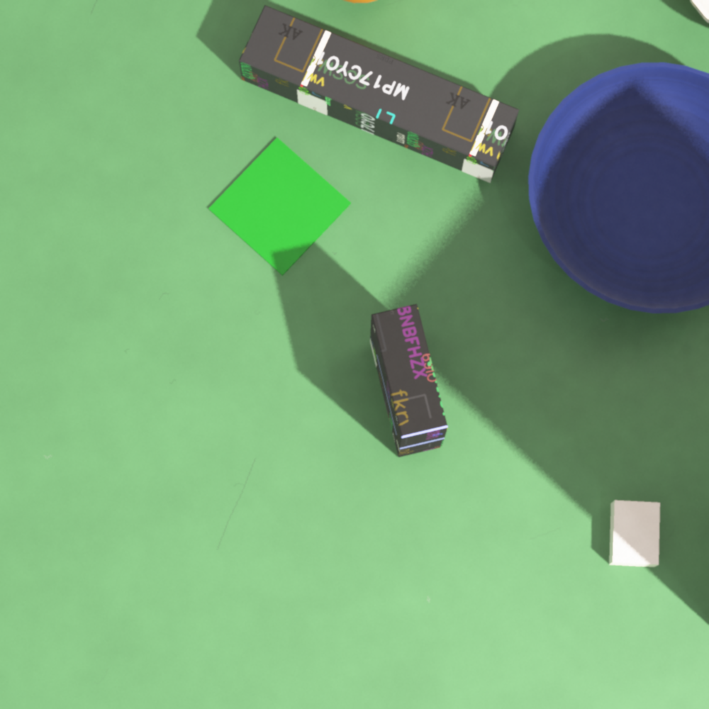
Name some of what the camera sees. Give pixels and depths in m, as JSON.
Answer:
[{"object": "tile", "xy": [279, 206], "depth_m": 1.257}, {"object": "box", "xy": [408, 380], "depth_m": 1.151}]

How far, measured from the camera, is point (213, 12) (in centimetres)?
128.5

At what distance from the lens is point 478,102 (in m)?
1.233

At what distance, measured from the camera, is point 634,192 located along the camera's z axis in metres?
1.258

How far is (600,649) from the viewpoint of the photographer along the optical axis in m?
1.205

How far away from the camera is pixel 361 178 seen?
1263mm

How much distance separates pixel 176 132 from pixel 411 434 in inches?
10.88

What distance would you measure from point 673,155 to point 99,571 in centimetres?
46.1

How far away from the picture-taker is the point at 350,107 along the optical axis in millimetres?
1233

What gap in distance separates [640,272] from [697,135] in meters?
0.100

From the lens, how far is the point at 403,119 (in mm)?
1230

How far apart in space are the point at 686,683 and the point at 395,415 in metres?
0.255

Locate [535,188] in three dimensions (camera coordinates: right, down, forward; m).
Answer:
(0.115, -0.106, 1.220)

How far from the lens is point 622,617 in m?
1.209

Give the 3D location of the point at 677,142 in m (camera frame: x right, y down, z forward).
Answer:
(0.213, -0.139, 1.263)
